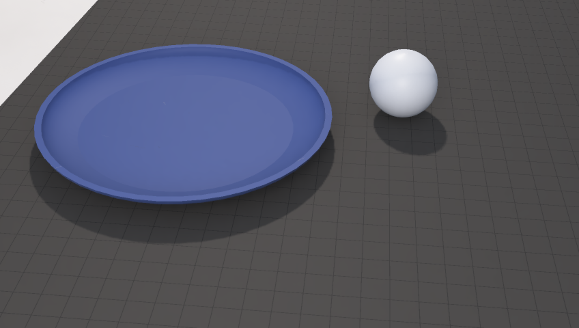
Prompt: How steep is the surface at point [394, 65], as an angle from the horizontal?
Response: about 34°

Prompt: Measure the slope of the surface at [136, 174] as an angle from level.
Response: about 0°

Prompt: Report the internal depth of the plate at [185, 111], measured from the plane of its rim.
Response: about 1.1 cm

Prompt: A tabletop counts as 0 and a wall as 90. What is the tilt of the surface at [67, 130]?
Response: about 20°

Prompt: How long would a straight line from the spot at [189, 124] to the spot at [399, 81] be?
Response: about 12.3 cm

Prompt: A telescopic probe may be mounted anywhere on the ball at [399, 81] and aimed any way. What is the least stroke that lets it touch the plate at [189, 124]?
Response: about 2.5 cm

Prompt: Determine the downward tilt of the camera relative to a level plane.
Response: about 35°

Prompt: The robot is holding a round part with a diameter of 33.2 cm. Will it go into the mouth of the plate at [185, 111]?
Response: no

